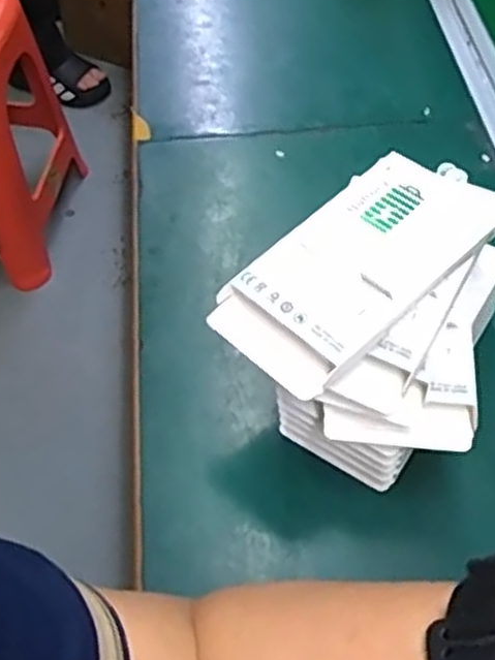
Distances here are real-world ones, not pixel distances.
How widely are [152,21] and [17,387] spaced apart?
803mm

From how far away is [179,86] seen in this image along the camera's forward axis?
66.4cm

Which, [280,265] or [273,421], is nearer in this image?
[280,265]

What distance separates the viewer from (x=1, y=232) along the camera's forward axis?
1305 mm

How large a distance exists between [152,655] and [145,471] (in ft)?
0.554

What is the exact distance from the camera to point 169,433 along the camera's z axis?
465 mm

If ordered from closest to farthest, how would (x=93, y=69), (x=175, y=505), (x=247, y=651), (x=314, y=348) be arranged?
1. (x=247, y=651)
2. (x=314, y=348)
3. (x=175, y=505)
4. (x=93, y=69)

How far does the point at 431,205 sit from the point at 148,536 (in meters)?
0.246

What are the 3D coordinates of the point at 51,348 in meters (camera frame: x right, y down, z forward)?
(-0.359, 0.033, 1.342)

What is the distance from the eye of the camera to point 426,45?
69.5cm

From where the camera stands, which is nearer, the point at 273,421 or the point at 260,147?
the point at 273,421

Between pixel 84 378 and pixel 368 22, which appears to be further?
pixel 84 378

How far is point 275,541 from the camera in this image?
1.463 ft

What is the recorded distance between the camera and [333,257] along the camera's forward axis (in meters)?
0.397

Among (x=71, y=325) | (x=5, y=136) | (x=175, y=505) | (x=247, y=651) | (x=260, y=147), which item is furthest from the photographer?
(x=71, y=325)

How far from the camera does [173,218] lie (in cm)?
56.5

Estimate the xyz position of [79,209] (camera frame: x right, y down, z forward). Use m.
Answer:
(-0.353, -0.254, 1.528)

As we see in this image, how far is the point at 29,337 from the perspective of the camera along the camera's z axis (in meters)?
1.361

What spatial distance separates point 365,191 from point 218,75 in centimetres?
31.5

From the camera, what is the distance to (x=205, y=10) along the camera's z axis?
2.387 ft

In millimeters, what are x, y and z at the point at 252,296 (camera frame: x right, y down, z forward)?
(2, -18, 389)

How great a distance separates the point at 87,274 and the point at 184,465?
3.215 ft

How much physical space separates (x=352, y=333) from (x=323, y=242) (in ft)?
0.197
